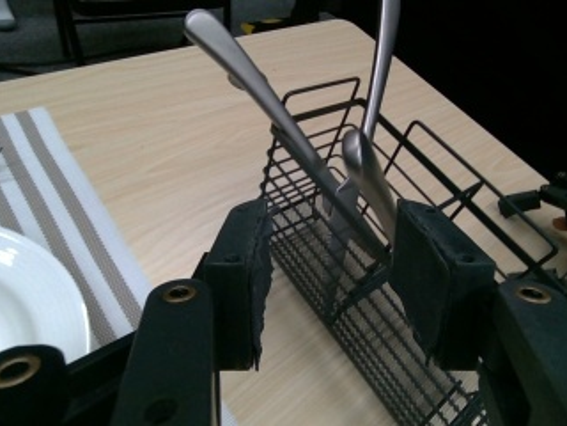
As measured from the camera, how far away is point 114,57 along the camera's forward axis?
1.441m

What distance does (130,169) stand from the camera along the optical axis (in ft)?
1.179

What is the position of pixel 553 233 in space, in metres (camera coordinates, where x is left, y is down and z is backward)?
(-0.301, 0.023, -0.411)

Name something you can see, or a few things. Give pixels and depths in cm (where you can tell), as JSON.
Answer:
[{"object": "long handle", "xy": [236, 61], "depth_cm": 20.7}, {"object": "basket", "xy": [351, 293]}, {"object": "upright handle", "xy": [383, 61], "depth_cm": 25.0}]

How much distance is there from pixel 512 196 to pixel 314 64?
29.9 cm

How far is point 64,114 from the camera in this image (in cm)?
38.5

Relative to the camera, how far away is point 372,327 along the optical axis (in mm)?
287

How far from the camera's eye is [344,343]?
291 millimetres

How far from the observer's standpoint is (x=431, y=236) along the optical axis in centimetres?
8.4

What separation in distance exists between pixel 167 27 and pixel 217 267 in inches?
70.15

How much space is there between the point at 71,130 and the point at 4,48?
4.518 ft

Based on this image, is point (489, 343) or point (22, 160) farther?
point (22, 160)

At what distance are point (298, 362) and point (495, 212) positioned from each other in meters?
0.283

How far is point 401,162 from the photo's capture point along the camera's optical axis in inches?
17.18

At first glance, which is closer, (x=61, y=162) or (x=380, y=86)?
(x=380, y=86)

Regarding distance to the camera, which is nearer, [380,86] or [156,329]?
[156,329]

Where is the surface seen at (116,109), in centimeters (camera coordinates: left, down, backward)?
(17.2, -10.7, -40.2)

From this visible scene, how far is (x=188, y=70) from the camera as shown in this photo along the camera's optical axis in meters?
0.463
